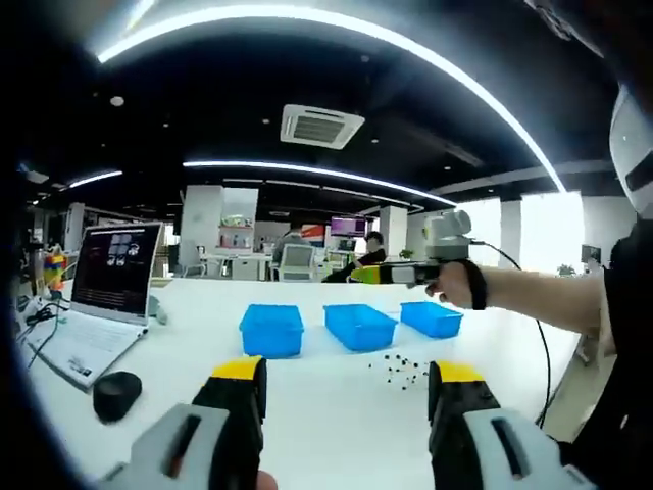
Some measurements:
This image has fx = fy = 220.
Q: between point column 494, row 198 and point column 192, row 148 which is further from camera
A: point column 494, row 198
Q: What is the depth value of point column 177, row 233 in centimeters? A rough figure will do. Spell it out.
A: three hundred seventy-three centimetres
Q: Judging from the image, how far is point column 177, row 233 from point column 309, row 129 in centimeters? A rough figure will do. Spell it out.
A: three hundred seventy-one centimetres
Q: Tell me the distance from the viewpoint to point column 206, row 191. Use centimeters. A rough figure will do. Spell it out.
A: three hundred eighty-six centimetres
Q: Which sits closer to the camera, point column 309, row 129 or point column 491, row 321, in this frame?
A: point column 491, row 321
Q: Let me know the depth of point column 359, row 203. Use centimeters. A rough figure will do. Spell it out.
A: five hundred twenty-seven centimetres
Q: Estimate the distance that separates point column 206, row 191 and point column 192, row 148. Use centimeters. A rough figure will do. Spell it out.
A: one hundred fifty centimetres
